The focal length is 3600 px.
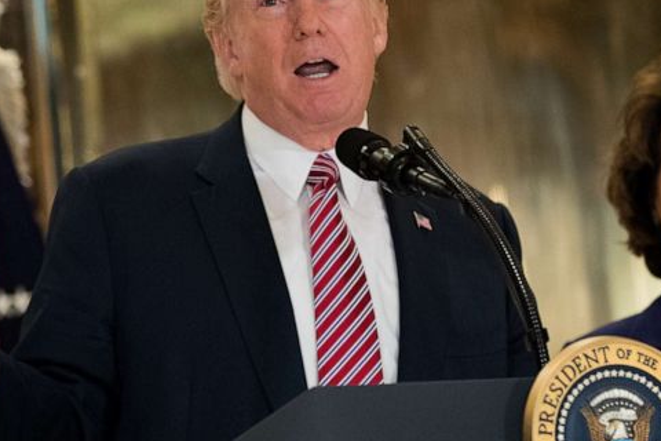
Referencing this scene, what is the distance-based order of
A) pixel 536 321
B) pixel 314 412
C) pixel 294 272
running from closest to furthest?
pixel 314 412, pixel 536 321, pixel 294 272

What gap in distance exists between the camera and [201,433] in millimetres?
4704

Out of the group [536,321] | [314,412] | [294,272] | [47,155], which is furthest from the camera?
[47,155]

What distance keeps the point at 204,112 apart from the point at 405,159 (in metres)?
6.19

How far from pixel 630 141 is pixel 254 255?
8.25 ft

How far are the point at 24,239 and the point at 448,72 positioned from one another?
2.32 m

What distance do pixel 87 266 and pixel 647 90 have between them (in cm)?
258

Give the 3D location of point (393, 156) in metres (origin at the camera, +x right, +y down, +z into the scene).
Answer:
(0.07, -0.08, 4.27)

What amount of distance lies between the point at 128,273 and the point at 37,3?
483 centimetres

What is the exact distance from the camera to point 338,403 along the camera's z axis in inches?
135

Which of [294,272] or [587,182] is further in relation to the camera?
[587,182]

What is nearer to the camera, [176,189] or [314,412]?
[314,412]

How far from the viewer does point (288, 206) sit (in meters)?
5.06

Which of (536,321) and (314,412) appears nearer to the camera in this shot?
(314,412)

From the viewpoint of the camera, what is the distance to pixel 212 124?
10.4 metres

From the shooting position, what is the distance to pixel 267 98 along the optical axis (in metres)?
5.19

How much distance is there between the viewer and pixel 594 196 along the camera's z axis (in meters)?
11.1

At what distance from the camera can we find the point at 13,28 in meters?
9.73

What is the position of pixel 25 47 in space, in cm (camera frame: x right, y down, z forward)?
(-82, -47, 970)

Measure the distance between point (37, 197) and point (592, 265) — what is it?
2120 millimetres

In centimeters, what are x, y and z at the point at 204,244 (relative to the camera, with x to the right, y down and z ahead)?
(-17, 3, 494)

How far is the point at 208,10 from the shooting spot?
551cm

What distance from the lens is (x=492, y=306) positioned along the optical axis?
5.11 m
